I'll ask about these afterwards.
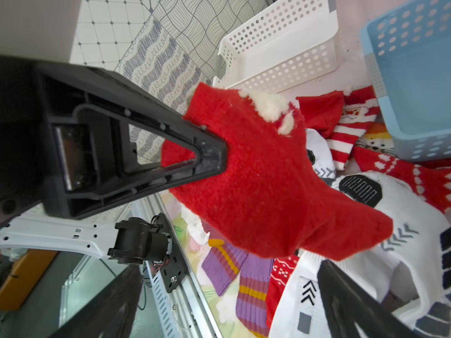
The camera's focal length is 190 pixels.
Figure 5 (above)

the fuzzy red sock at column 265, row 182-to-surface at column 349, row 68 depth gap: 28.3 centimeters
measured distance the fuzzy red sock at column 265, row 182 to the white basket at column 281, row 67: 37.8 centimeters
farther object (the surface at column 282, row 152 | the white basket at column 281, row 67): the white basket at column 281, row 67
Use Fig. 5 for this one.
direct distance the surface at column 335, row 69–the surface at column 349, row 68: 2.5 centimeters
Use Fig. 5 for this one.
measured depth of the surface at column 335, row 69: 39.0 centimeters
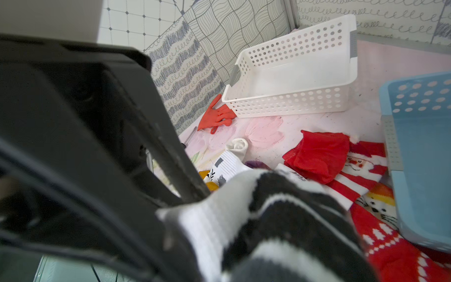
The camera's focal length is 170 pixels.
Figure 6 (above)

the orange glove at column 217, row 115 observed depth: 54.3 centimeters
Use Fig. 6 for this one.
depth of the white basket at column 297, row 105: 38.0 centimeters
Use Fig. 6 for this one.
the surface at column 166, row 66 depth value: 52.7 centimeters
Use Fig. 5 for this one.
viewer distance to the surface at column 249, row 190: 9.4 centimeters
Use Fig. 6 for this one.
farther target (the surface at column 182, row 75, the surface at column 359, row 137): the surface at column 182, row 75
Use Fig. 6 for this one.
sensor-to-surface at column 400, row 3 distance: 35.2 centimeters
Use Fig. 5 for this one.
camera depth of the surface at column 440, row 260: 19.1 centimeters
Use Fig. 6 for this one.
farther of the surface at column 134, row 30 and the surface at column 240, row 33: the surface at column 240, row 33
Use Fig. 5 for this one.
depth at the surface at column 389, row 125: 22.3 centimeters
